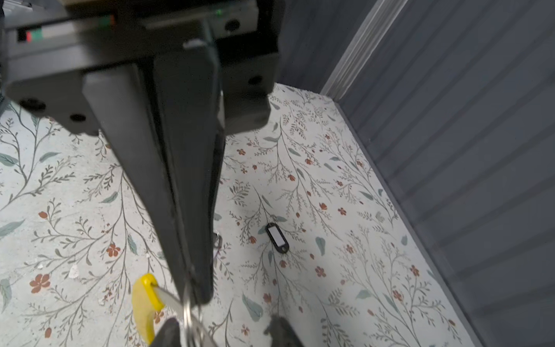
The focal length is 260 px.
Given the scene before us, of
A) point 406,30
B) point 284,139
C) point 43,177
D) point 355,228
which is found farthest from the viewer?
point 406,30

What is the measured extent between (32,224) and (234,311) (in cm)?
25.4

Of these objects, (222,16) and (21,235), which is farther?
(21,235)

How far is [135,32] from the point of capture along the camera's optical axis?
3.16 inches

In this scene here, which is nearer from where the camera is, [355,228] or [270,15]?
[270,15]

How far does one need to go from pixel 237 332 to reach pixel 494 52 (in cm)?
60.1

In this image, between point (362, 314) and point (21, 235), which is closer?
point (21, 235)

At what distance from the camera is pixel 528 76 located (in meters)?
0.494

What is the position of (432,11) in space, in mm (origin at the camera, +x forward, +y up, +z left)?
(648, 323, -321)

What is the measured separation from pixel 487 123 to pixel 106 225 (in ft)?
2.057

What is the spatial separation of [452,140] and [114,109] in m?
0.624

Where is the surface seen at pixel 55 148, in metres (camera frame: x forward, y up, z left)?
(0.318, 0.033, 0.312)

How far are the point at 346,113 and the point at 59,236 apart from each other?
2.541 ft

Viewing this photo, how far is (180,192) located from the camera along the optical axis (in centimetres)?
8.2

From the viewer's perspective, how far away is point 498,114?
1.703 feet

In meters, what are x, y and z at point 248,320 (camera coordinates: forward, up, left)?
(0.305, -0.164, 0.036)

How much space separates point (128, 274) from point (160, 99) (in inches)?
10.47

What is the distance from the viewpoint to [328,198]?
0.520 meters

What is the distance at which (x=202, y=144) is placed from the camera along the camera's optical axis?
8.3 cm

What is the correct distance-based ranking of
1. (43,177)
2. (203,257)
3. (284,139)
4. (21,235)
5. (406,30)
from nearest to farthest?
(203,257)
(21,235)
(43,177)
(284,139)
(406,30)

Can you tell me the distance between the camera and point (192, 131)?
8.2cm

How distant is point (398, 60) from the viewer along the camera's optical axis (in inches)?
27.83

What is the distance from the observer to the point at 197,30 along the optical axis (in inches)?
3.35
